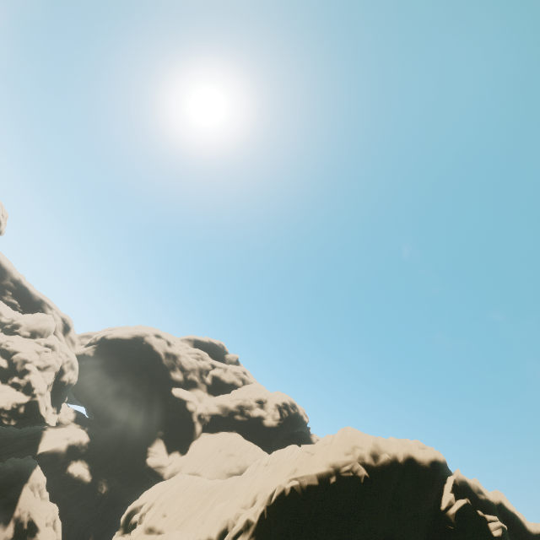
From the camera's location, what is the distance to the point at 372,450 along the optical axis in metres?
21.6

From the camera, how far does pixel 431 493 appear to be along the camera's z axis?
20766 mm

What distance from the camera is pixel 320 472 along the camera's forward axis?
68.0 ft

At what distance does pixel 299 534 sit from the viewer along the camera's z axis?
17938 mm

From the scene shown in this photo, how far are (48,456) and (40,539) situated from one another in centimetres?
2811

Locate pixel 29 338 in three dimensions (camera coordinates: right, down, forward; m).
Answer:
(-58.55, 16.71, 65.62)

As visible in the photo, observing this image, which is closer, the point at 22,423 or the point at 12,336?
the point at 22,423

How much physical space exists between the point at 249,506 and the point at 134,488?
74.7m

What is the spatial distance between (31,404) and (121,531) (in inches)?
1222

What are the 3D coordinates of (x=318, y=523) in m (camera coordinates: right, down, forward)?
(3.30, 17.27, 18.39)

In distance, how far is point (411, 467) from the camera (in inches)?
822

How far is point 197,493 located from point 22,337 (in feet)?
196

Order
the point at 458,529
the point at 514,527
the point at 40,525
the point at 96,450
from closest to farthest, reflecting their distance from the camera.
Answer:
the point at 458,529, the point at 514,527, the point at 40,525, the point at 96,450

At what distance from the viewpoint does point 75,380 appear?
6781cm

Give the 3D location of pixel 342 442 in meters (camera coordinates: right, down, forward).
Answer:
(6.23, 14.73, 23.05)

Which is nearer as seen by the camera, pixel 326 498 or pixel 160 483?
pixel 326 498

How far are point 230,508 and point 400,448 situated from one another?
14.8 metres

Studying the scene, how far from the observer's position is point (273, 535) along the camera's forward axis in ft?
60.1

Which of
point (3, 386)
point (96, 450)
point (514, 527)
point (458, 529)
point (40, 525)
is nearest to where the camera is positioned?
point (458, 529)

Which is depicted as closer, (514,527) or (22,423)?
(514,527)

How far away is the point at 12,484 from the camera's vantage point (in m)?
46.9

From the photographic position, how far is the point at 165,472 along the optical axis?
3009 inches

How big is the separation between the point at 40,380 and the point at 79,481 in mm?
32064
